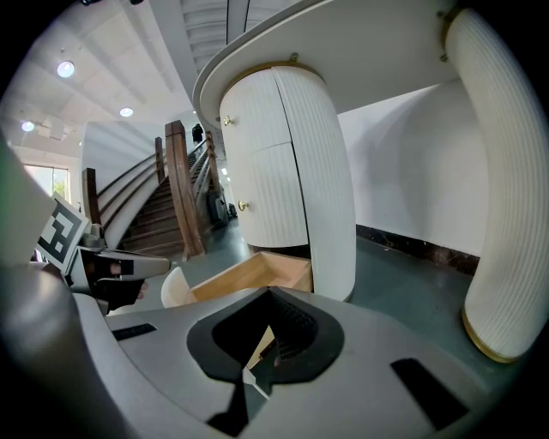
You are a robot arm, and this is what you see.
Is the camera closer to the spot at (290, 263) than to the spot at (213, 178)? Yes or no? yes
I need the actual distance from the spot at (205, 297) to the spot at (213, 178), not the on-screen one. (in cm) 323.6
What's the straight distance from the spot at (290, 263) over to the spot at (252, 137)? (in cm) 35.8
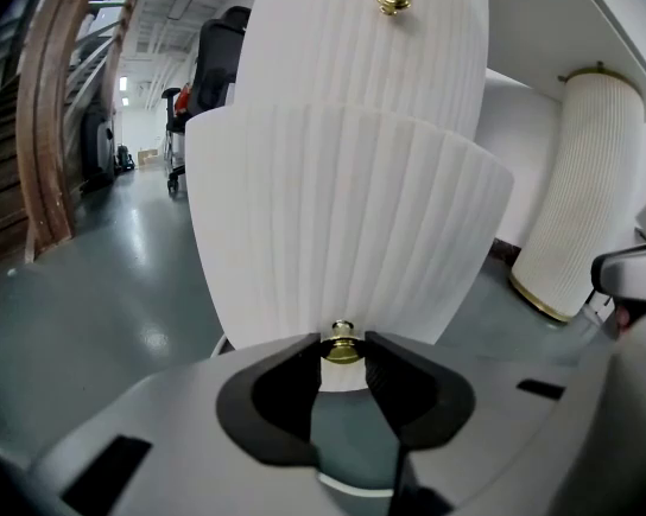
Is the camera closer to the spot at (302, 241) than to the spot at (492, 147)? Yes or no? yes
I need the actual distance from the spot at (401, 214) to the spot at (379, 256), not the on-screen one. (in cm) 2.5
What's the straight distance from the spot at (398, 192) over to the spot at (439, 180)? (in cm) 2.2
